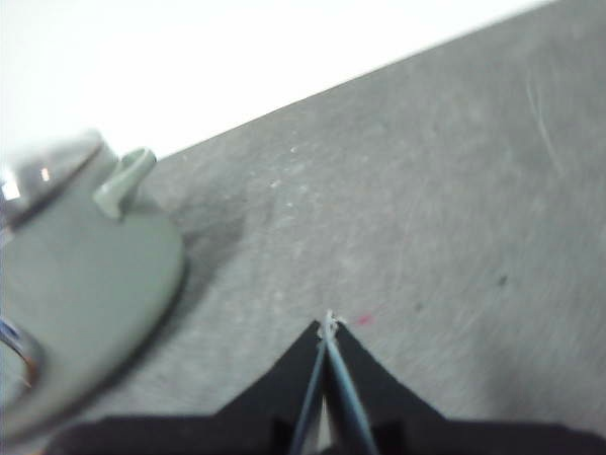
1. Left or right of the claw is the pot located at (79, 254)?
left
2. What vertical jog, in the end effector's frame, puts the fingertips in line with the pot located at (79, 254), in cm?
down 5.3 cm
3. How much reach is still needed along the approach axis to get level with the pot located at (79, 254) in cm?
~18.2 cm
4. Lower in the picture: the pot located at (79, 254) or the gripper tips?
the gripper tips
